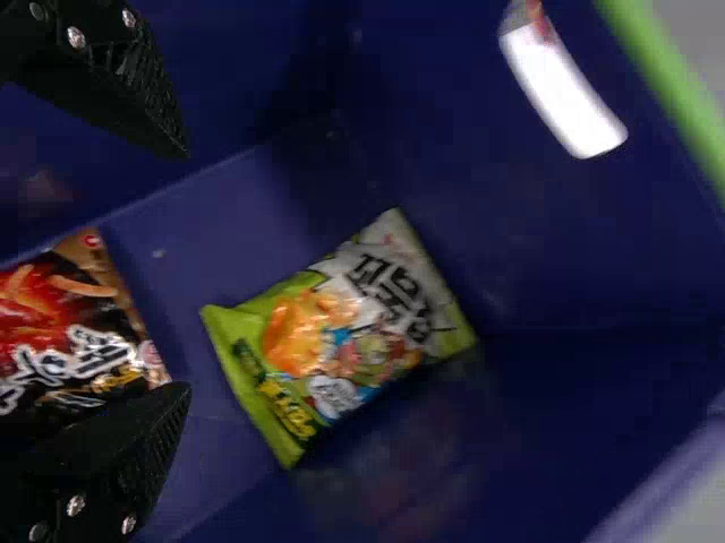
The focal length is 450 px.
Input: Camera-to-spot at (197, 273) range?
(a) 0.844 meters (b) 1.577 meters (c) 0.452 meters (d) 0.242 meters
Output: (c) 0.452 meters
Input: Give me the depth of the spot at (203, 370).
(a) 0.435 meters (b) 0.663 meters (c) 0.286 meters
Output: (a) 0.435 meters
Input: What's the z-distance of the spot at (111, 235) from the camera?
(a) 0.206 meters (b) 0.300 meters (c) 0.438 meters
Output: (c) 0.438 meters
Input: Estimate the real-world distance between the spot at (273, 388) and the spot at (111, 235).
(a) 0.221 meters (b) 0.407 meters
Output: (a) 0.221 meters
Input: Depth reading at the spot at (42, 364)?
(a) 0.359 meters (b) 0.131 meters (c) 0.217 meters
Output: (a) 0.359 meters
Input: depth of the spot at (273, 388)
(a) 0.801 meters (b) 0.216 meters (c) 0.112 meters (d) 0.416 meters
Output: (d) 0.416 meters
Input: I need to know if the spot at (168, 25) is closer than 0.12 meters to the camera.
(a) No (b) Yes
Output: (a) No
